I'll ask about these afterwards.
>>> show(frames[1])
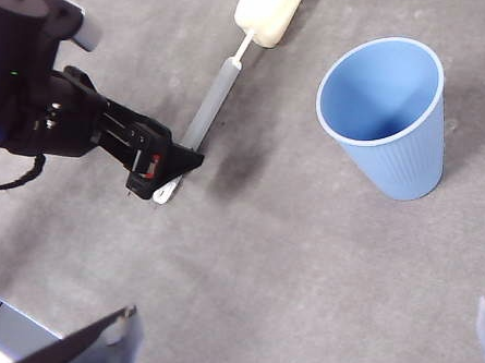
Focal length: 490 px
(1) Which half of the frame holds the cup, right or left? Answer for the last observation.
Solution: right
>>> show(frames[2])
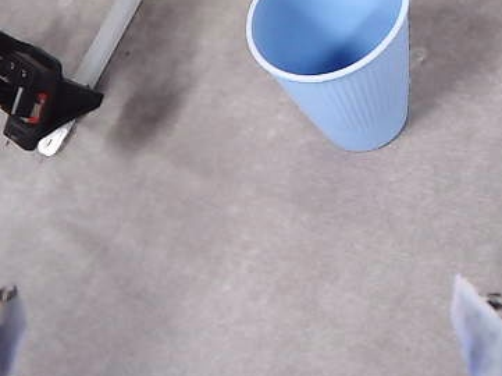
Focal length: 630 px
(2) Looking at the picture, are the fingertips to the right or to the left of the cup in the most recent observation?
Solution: left
